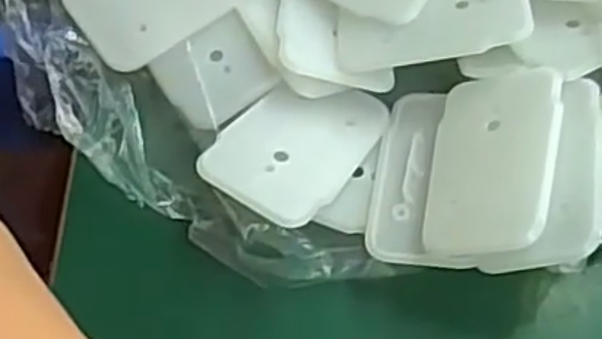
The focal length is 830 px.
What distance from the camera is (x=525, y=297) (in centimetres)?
28.7

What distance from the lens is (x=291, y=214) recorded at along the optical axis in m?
0.27

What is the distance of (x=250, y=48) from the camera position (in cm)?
30.6

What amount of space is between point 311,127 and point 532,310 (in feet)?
0.33

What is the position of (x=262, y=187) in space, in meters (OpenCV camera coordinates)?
(-0.013, 0.006, 0.277)

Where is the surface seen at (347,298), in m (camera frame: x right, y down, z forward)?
(0.016, 0.045, 0.293)

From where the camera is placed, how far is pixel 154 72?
309mm

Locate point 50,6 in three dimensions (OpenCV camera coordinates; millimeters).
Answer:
(-91, -60, 309)

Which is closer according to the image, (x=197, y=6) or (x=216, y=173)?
(x=216, y=173)

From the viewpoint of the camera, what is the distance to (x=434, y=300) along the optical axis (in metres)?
0.29

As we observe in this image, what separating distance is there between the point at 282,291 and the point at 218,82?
7.9 cm

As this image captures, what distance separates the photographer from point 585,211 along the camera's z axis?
242mm

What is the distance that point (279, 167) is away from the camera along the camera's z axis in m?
0.28

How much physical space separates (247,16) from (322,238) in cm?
8.8

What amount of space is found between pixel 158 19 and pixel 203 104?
0.120 ft

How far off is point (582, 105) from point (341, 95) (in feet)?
0.28

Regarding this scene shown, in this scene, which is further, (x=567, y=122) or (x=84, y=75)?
(x=84, y=75)

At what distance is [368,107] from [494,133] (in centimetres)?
5.1

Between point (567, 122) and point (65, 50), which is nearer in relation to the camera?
point (567, 122)

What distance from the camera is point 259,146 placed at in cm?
28.5

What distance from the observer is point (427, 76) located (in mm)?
300
